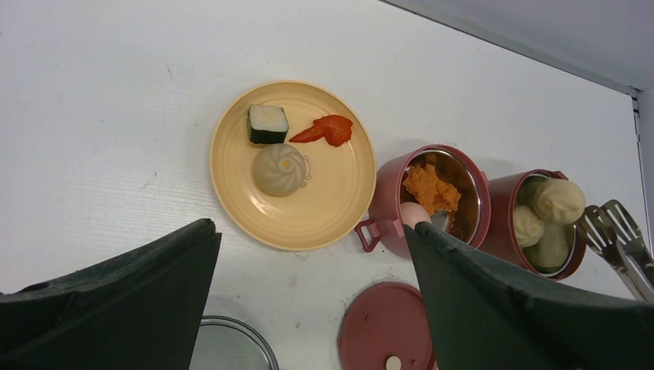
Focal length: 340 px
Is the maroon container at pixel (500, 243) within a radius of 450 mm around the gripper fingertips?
Yes.
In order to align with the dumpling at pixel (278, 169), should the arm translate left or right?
left
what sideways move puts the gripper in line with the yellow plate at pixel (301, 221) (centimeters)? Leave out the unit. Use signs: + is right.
-2.5
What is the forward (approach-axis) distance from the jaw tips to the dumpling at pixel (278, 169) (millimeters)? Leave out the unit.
163
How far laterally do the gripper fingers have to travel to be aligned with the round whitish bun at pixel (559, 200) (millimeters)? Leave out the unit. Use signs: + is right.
+295
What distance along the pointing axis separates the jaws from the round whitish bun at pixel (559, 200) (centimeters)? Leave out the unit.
17.1
